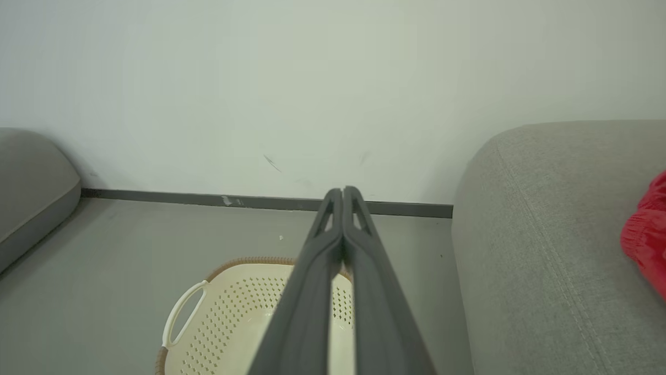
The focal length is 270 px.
### whats closer to the camera the basket at x=223, y=319 or the seat at x=537, y=237
A: the seat
B: the basket
A

### Depth-wise, which is further back, the surface at x=185, y=327 or the surface at x=158, y=218?
A: the surface at x=158, y=218
B: the surface at x=185, y=327
A

### Pick the nearer of the surface at x=471, y=76 and the surface at x=64, y=112.
A: the surface at x=471, y=76
B: the surface at x=64, y=112
A

### The surface at x=340, y=13 closer than 0.2 m to the lens?
A: Yes
B: No
B

### Estimate how far from the lens the surface at x=123, y=190 is.
A: 0.603 m
B: 0.376 m
C: 0.967 m
D: 1.551 m
C

### Work out how far the surface at x=520, y=255 is from the camera's viewpoint.
A: 0.269 m
B: 1.072 m
C: 0.536 m
D: 2.141 m
A

### dist the seat at x=537, y=237 to the surface at x=123, y=190?
A: 2.188 m
B: 1.190 m
C: 4.024 m
B

